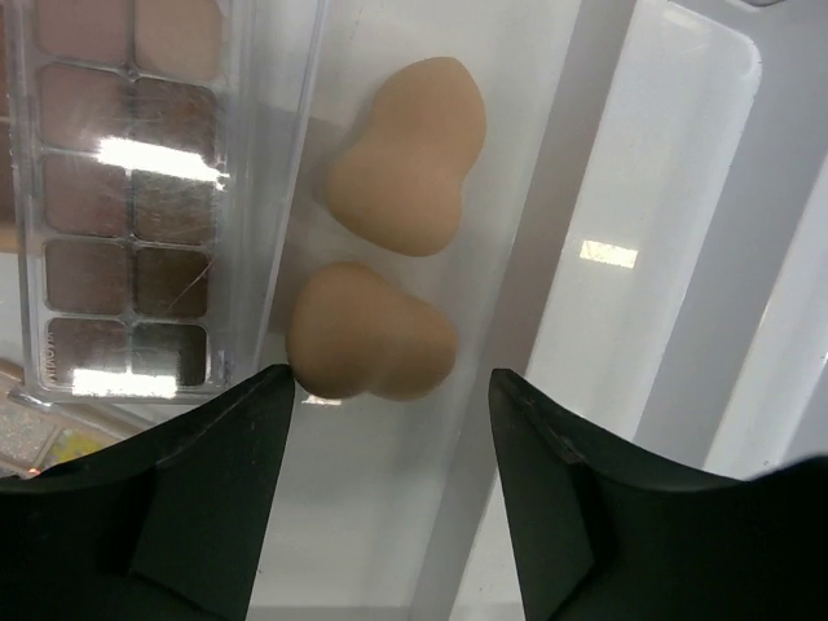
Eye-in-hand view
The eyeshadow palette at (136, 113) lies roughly 9.5 centimetres from the fingertips.
